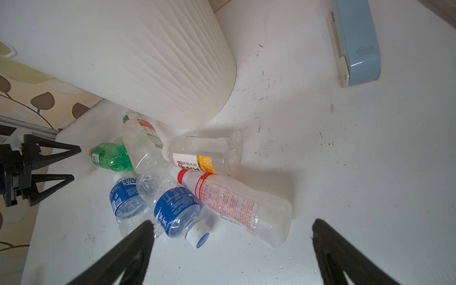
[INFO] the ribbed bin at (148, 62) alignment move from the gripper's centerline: Left by 101 millimetres, up by 78 millimetres.
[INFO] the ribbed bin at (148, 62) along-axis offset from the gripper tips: 150 millimetres.
